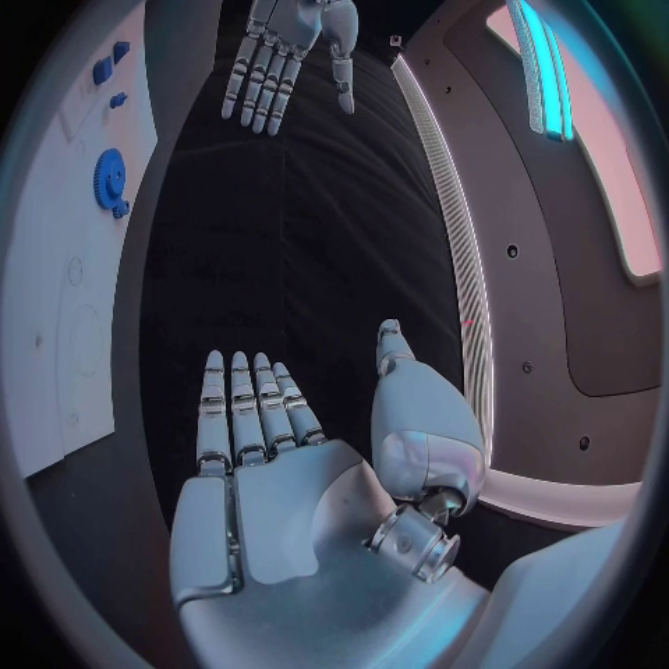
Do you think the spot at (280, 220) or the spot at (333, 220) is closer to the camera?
The spot at (280, 220)
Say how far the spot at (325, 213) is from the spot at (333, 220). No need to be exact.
4 centimeters
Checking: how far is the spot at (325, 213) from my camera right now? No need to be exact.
71 centimeters
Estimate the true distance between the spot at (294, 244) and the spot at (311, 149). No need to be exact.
45 centimeters
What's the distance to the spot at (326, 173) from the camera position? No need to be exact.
74 centimeters
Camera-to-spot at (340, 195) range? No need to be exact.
76 centimeters
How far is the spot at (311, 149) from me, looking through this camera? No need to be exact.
72 centimeters
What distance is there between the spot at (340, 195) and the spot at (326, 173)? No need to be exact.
11 centimeters
